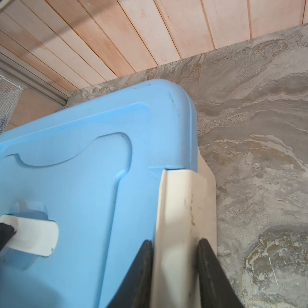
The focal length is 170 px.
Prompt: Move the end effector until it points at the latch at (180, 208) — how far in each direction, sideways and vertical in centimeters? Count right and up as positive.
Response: [0.4, 2.3]

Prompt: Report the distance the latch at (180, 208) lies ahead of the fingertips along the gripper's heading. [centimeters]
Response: 0.5

